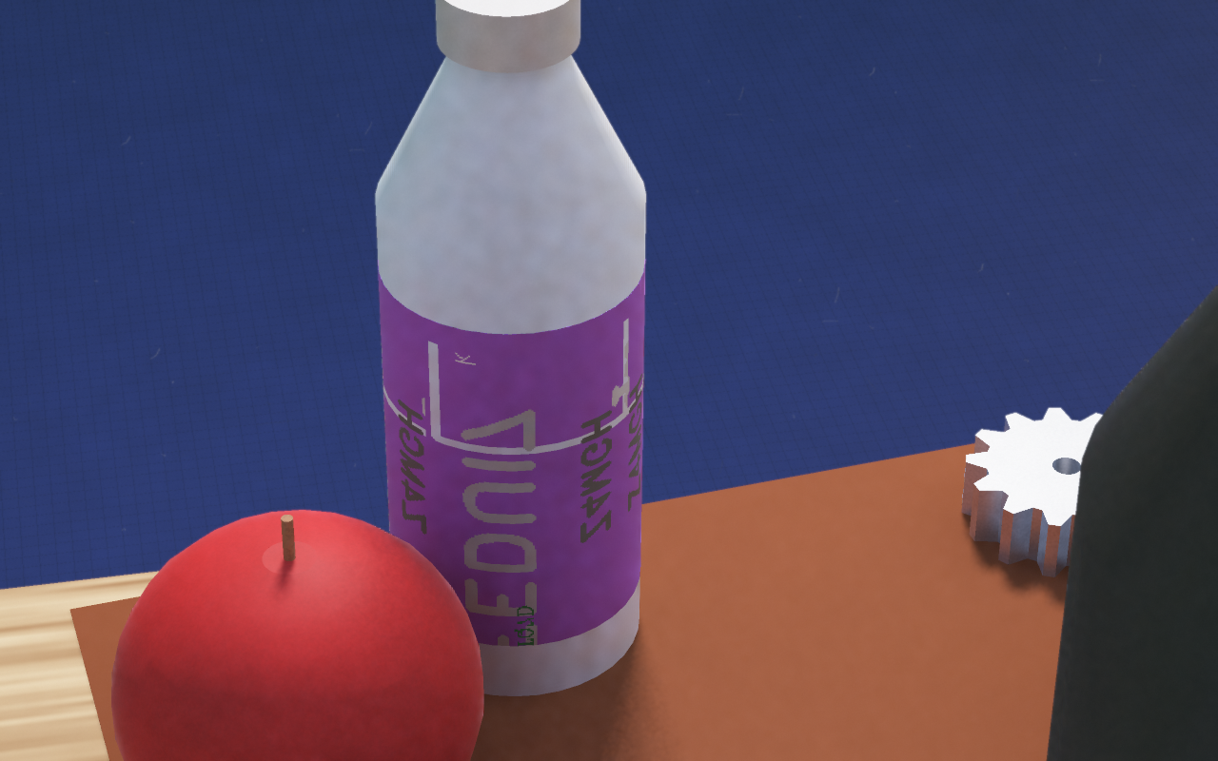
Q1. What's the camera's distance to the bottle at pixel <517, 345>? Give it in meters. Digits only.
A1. 0.65

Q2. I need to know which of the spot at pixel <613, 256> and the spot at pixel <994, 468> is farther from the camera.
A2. spot at pixel <994, 468>

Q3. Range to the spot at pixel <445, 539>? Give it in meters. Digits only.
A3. 0.68

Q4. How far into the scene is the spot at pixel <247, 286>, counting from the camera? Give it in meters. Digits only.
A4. 2.24

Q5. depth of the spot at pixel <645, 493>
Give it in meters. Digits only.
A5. 2.04

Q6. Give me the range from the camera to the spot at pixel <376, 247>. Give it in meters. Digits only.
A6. 2.28

